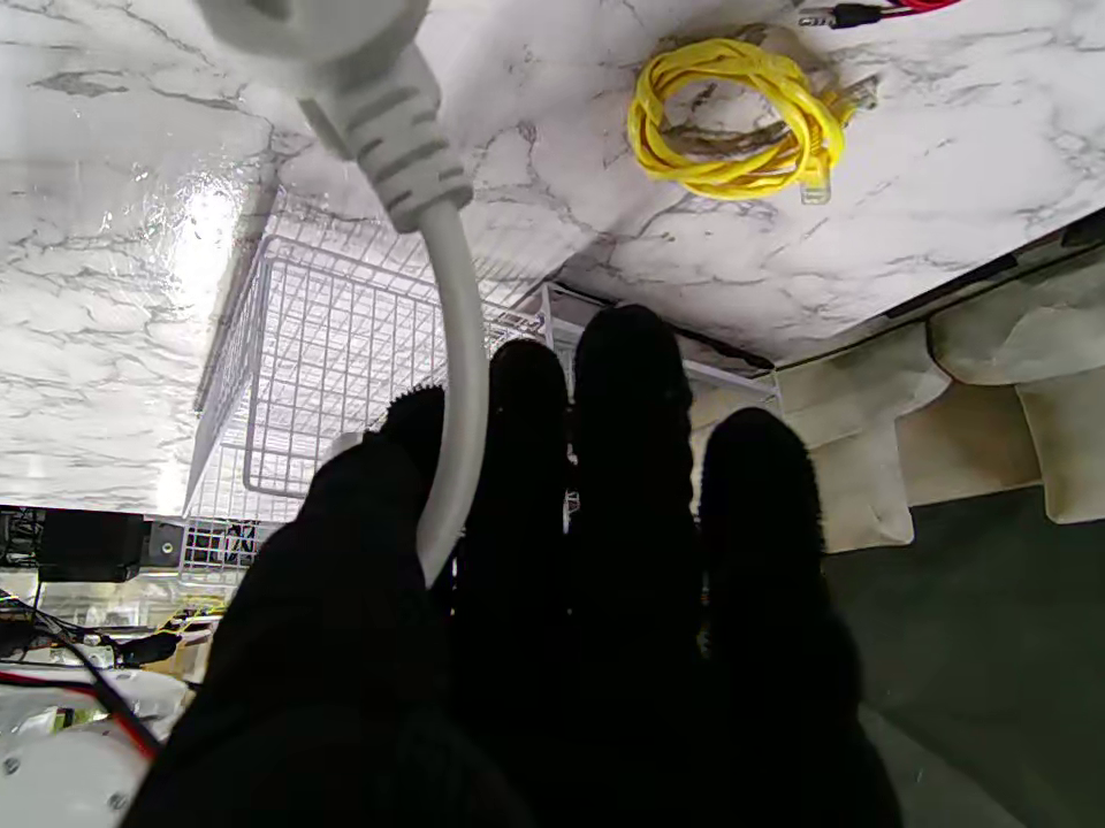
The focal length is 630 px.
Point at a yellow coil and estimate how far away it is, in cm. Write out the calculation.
Location: (734, 179)
Edge pixels: (636, 89), (839, 157)
Size in pixels = √((839 − 636)² + (157 − 89)²) = 214 px
Actual size ≈ 9.7 cm
Distance from the camera = focal length × actual size ÷ size in pixels = 630 × 9.7 ÷ 214 = 28.6 cm
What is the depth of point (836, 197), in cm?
35.2
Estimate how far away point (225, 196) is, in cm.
32.7
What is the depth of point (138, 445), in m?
0.669
